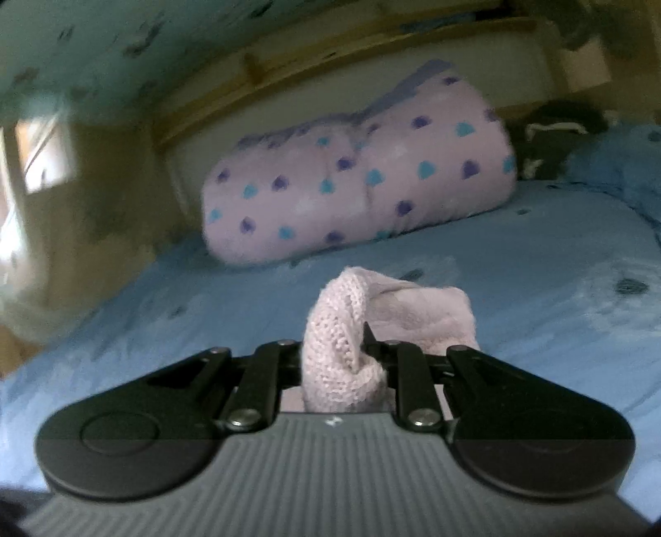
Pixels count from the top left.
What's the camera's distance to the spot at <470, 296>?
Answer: Looks like 41.6cm.
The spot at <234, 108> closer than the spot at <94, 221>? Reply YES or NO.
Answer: NO
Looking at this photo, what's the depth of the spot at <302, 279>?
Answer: The camera is 69.0cm from the spot at <302, 279>.
